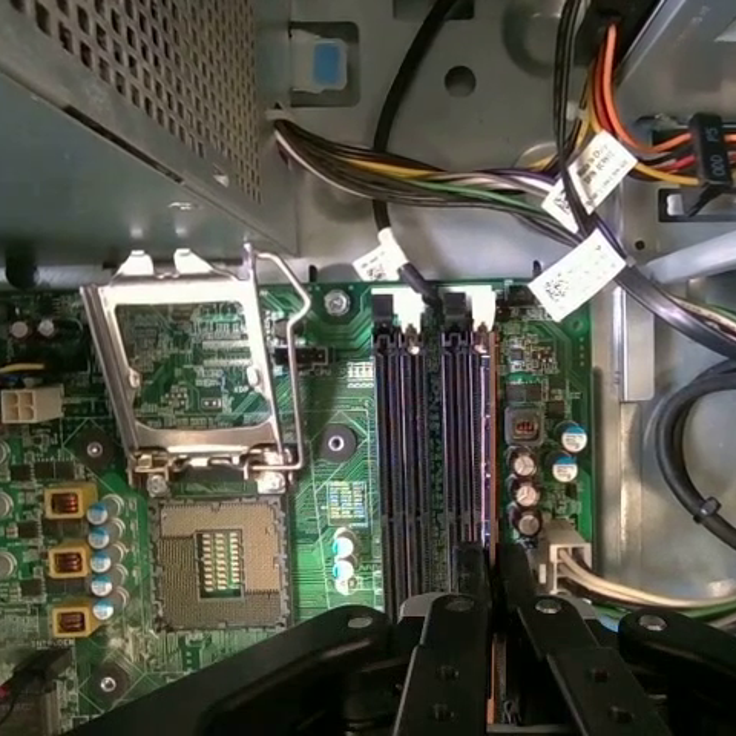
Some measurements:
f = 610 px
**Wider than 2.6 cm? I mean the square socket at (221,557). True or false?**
True.

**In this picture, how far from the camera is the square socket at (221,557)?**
The square socket at (221,557) sits about 18.9 cm away.

